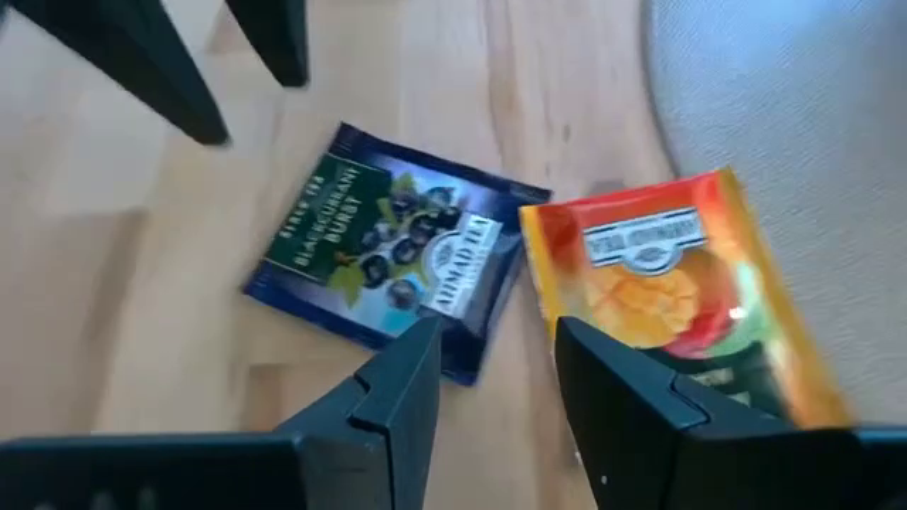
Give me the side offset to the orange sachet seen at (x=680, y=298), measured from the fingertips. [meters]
0.050 m right
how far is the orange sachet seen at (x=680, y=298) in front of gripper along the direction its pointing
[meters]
About 0.019 m
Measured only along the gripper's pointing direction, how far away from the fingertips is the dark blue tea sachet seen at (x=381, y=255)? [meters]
About 0.035 m
